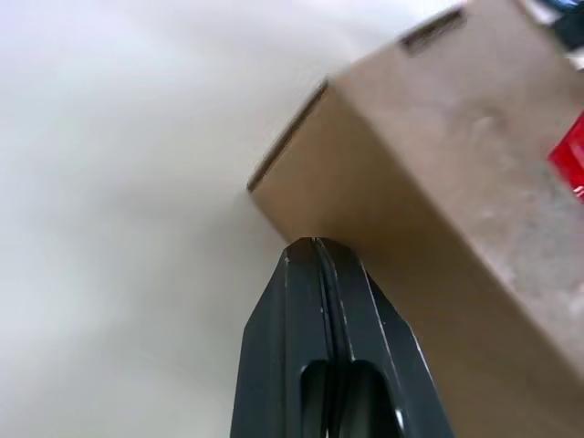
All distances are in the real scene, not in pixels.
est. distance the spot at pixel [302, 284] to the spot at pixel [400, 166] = 3.1 centimetres
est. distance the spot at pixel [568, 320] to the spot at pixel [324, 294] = 5.5 centimetres
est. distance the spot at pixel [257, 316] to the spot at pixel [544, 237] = 7.1 centimetres
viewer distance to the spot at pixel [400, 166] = 7.2 centimetres
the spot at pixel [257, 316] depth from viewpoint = 6.5 centimetres
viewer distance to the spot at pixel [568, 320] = 7.6 centimetres
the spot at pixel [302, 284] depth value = 6.8 centimetres
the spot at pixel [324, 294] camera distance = 6.7 centimetres
